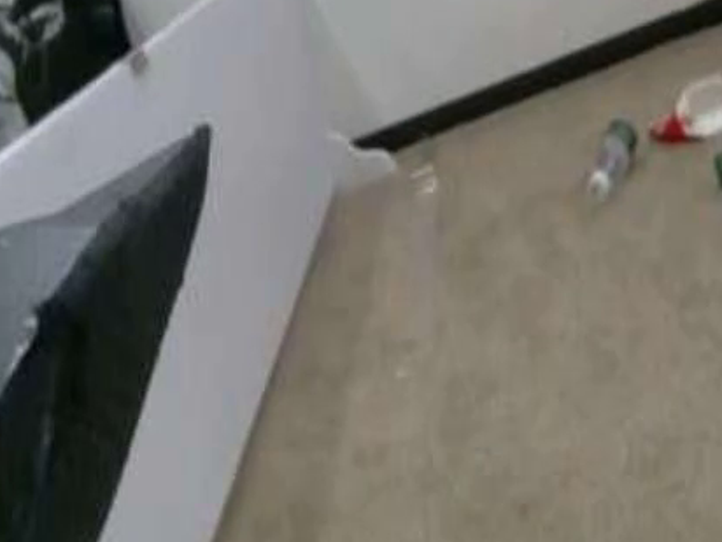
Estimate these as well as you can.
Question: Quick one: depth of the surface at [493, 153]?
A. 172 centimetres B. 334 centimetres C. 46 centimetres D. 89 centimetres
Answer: A.

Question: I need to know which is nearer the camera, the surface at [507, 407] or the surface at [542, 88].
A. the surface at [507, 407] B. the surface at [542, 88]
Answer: A.

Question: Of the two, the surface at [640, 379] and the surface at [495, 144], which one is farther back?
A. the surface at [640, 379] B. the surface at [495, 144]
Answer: B.

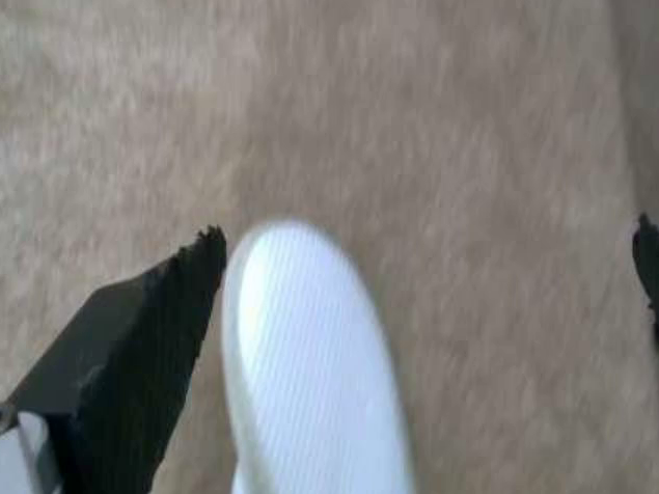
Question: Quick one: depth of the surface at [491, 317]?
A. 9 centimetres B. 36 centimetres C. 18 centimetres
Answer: B.

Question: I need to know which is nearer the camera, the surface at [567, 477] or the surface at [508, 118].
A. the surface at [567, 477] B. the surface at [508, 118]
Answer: A.

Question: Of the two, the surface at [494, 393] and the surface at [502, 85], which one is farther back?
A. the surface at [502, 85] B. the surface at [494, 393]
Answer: A.

